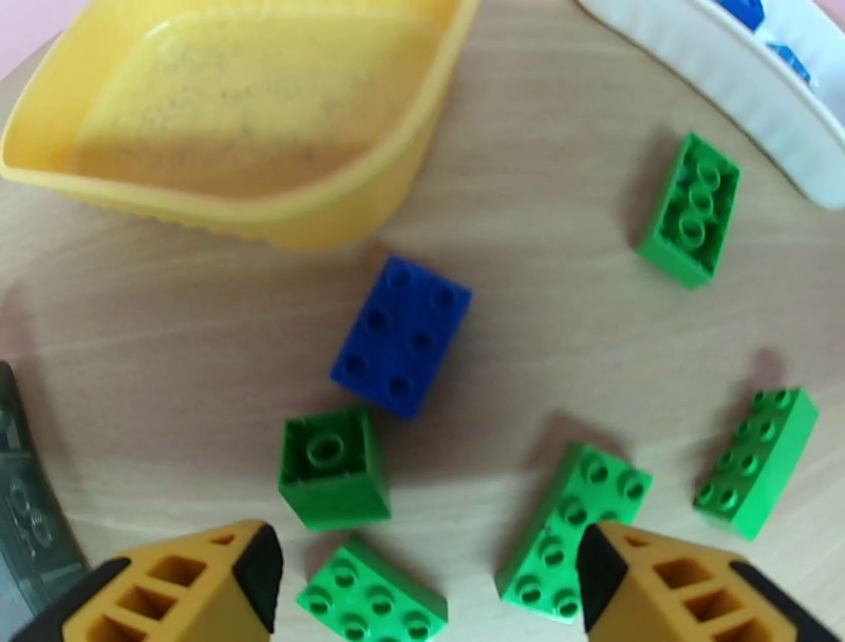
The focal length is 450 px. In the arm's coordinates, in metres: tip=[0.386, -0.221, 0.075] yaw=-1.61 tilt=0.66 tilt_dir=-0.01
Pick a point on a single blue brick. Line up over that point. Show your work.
Single blue brick: pixel (402, 336)
Where the gripper would land: (434, 494)
Offset right in the image ~ -0.010 m
Offset up in the image ~ 0.056 m
Image right, in the arm's axes = (cos(yaw), sin(yaw)) = (cos(-1.61), sin(-1.61)) = (-0.039, -0.999)
Image up, in the arm's axes = (-sin(yaw), cos(yaw)) = (0.999, -0.039)
Move = offset right * image right + offset up * image up = -0.010 * (-0.039, -0.999) + 0.056 * (0.999, -0.039) = (0.056, 0.008) m
New position = tip + move = (0.386, -0.221) + (0.056, 0.008) = (0.442, -0.213) m
Length of the move = sqrt(0.056**2 + 0.008**2) = 0.057 m
Lined up already (within 0.02 m)? 0.057 >= 0.02, so no
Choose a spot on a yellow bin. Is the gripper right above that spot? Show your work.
Yellow bin: pixel (264, 211)
Where the gripper would land: (434, 494)
Offset right in the image ~ -0.043 m
Offset up in the image ~ 0.079 m
Image right, in the arm's axes = (cos(yaw), sin(yaw)) = (cos(-1.61), sin(-1.61)) = (-0.039, -0.999)
Image up, in the arm's axes = (-sin(yaw), cos(yaw)) = (0.999, -0.039)
Move = offset right * image right + offset up * image up = -0.043 * (-0.039, -0.999) + 0.079 * (0.999, -0.039) = (0.081, 0.040) m
New position = tip + move = (0.386, -0.221) + (0.081, 0.040) = (0.467, -0.181) m
Length of the move = sqrt(0.081**2 + 0.040**2) = 0.090 m
Lined up (within 0.02 m)? 0.090 >= 0.02, so no
